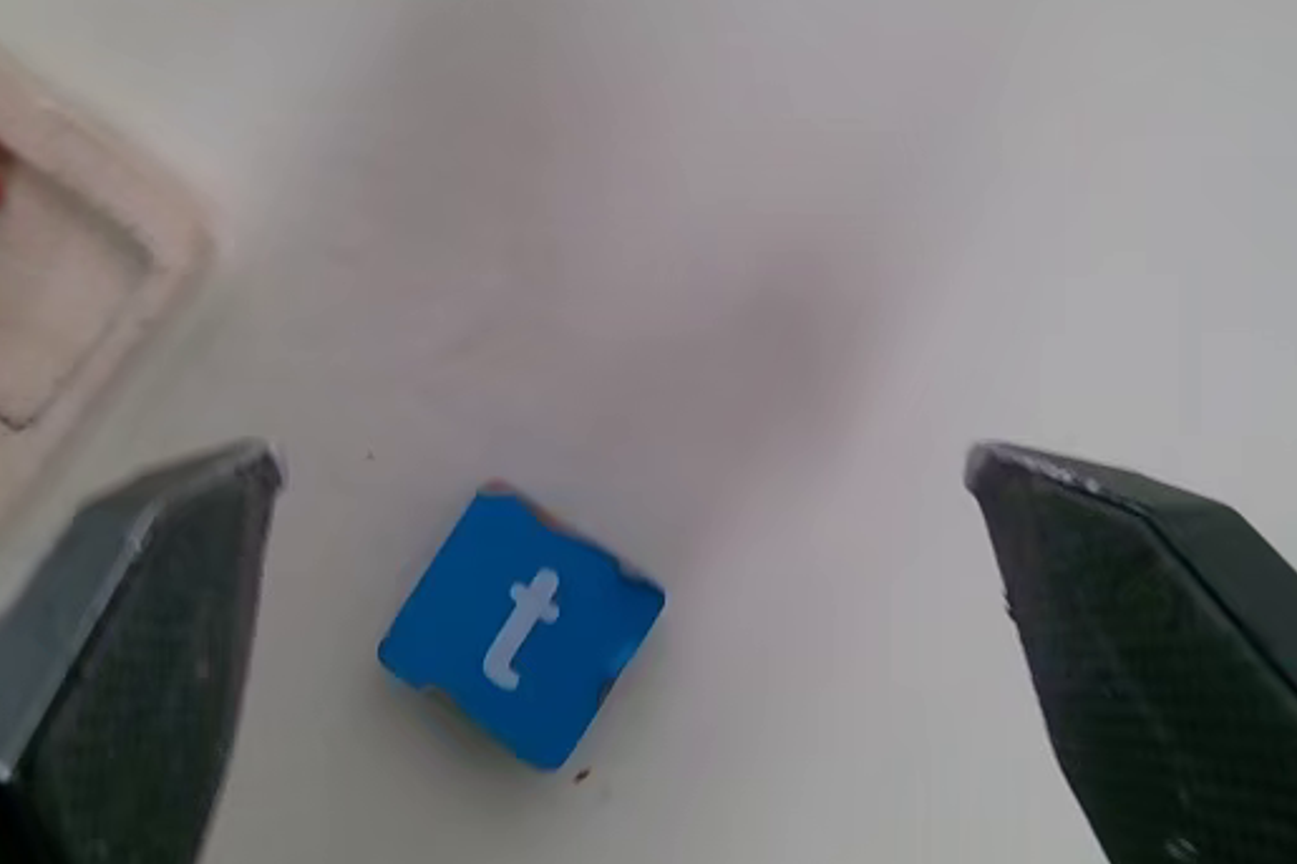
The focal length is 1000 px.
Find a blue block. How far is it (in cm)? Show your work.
Position in the image: (525, 620)
Edge pixels: (429, 567), (610, 685)
Span in pixels = sqrt((610 - 429)^2 + (685 - 567)^2) = 216 px
Actual span ≈ 3.0 cm
Depth = focal length * actual span / span in pixels = 1000 * 3.0 / 216 = 13.9 cm
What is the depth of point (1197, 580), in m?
0.068
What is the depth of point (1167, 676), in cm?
7.0
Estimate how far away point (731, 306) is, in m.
0.154
